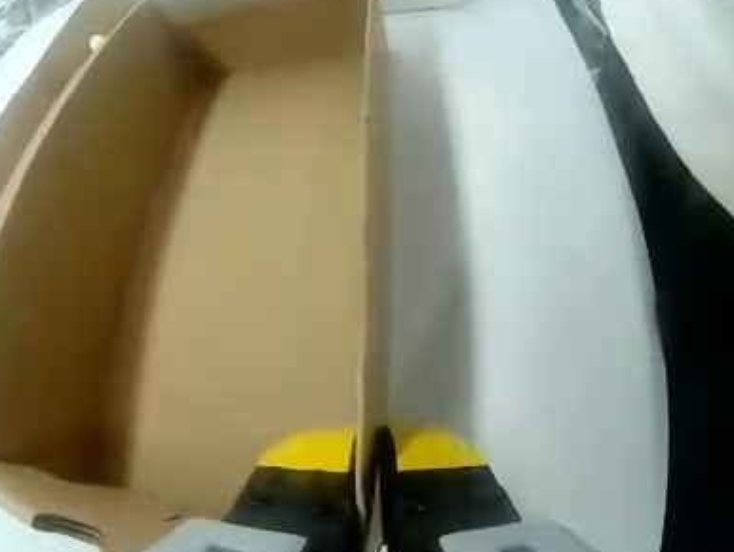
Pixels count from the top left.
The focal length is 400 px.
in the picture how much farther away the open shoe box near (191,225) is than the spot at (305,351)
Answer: 3.6 centimeters
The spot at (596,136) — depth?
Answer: 19.5 centimeters
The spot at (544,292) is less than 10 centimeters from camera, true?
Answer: No
